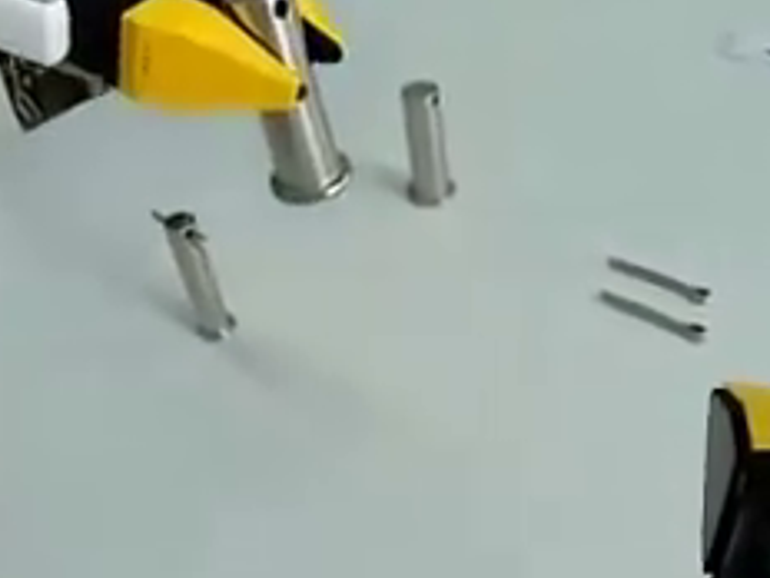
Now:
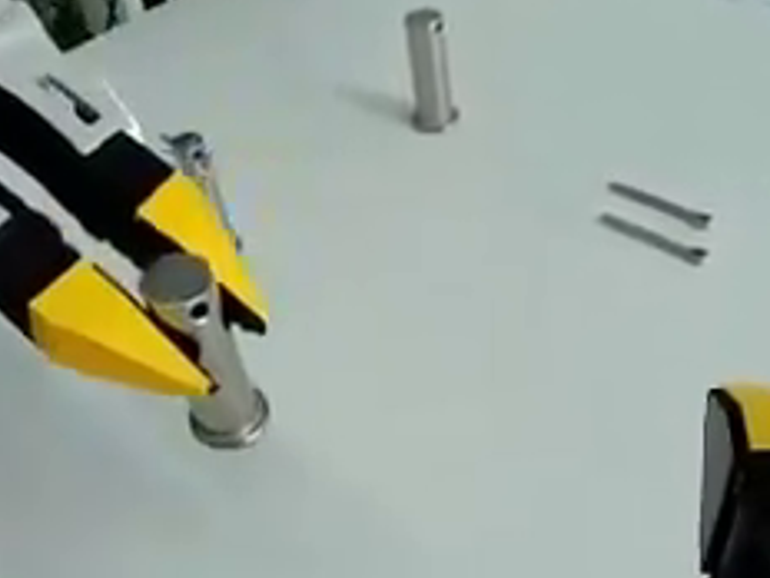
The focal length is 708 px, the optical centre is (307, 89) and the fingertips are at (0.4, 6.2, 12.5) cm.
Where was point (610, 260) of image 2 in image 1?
[608, 337]
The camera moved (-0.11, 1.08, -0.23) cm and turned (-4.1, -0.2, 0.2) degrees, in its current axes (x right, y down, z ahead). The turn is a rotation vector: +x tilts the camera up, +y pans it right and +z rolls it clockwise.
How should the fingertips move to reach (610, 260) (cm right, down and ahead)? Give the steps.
Same point in image 1: (608, 337)
Lens distortion: too large to triangulate
Depth ≈ 26.8 cm
Right of the camera ≈ 12.5 cm
Down from the camera ≈ 7.1 cm
From the fingertips = (right, down, depth) - fingertips = (12.5, 7.1, 26.8) - (0.4, 6.2, 12.5) = (12.1, 0.9, 14.3) cm
Would closing now pinch that exact spot? no
